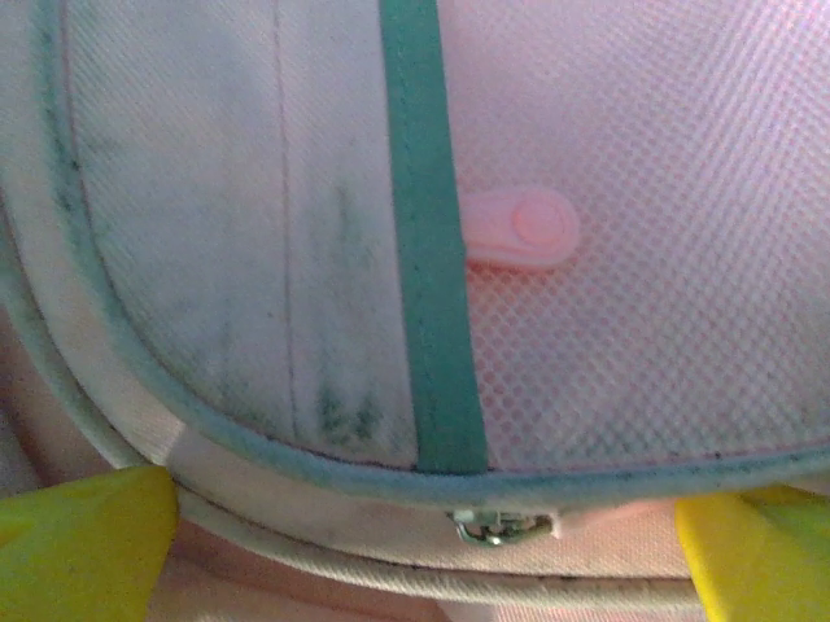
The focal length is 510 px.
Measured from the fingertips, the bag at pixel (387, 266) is 1.7 inches away.
